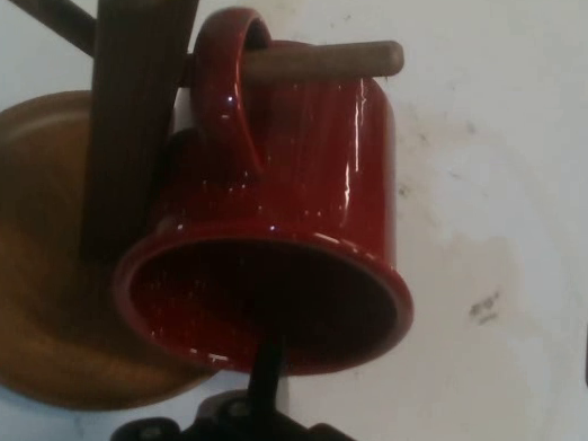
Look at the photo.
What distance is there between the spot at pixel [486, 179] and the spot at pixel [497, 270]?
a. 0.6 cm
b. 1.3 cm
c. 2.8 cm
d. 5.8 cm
d. 5.8 cm
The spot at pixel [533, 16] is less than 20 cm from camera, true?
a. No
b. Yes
a. No
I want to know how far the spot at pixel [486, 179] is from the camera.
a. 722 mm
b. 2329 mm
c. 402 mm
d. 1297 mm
c. 402 mm
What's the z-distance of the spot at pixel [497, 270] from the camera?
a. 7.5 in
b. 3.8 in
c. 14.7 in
c. 14.7 in
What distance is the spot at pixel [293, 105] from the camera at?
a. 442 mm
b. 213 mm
b. 213 mm
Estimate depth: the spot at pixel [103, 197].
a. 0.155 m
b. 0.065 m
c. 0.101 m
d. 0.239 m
d. 0.239 m
